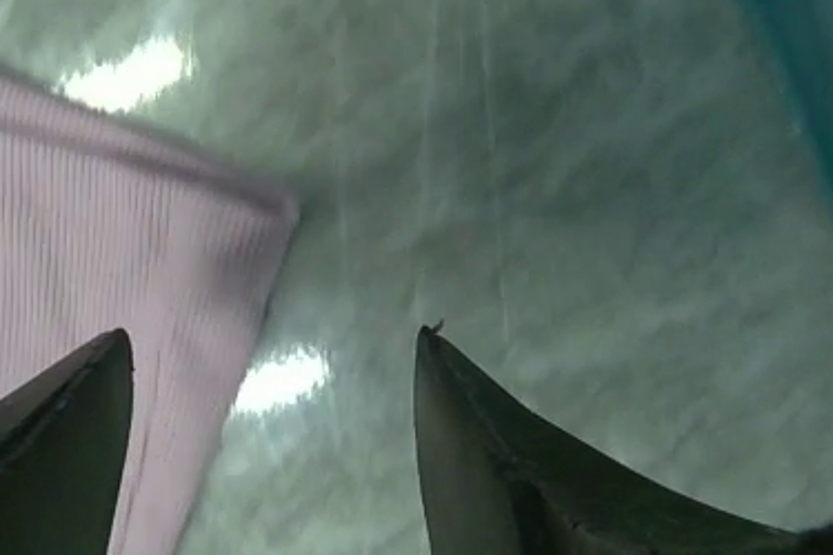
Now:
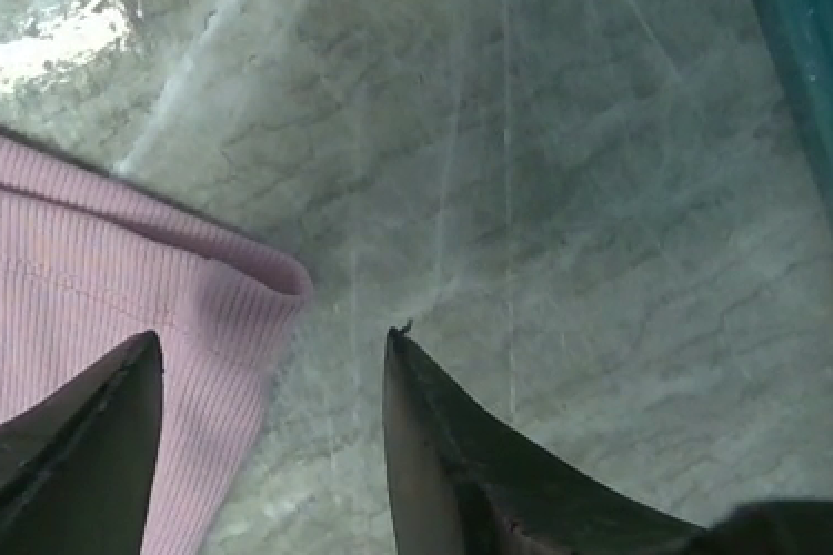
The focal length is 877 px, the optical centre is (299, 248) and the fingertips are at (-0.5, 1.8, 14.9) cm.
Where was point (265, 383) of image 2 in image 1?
[258, 314]
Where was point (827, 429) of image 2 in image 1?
out of view
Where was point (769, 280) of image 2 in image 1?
[762, 203]
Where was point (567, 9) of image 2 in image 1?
out of view
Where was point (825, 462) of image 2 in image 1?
out of view
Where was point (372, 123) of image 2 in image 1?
[352, 53]
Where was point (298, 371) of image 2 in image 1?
[291, 303]
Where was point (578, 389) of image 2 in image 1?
[573, 319]
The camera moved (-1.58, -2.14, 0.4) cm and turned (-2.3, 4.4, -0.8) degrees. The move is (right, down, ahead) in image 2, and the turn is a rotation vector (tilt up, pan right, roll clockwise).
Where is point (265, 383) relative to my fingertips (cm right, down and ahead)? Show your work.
In image 1: (258, 314)
Lens distortion: small
Corrected for the turn = (258, 314) rotated by (2.3, -4.4, 0.8) degrees = (190, 278)
Disparity in y = 278 - 383 = -105 px
Pixels from centre = 278 - 248 = 30 px
Depth = (focal length · move down - pixels from centre · move ahead) / disparity = (877 · (-2.14) - 30 · 0.4) / (-105) = (-1876.78 - 12) / (-105) = -1888.78 / (-105) = 18.0 cm
Right of the camera = (x - centre x) · depth / focal length = (265 - 299) · 18.0 / 877 = -0.7 cm
Down from the camera = (y - centre y) · depth / focal length = (383 - 248) · 18.0 / 877 = 2.8 cm
From the fingertips = (right, down, depth) - fingertips = (-0.7, 2.8, 18.0) - (-0.5, 1.8, 14.9) = (-0.2, 1.0, 3.1) cm
Between the fingers? no
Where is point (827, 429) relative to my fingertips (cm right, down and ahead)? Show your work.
In image 1: out of view, so can't triangulate
Depth by eye ≈ 18.4 cm
Right of the camera = (x - centre x) · depth / focal length = (827 - 299) · 18.4 / 877 = 11.1 cm
Down from the camera = (y - centre y) · depth / focal length = (429 - 248) · 18.4 / 877 = 3.8 cm
From the fingertips = (right, down, depth) - fingertips = (11.1, 3.8, 18.4) - (-0.5, 1.8, 14.9) = (11.6, 2.0, 3.5) cm
Between the fingers? no
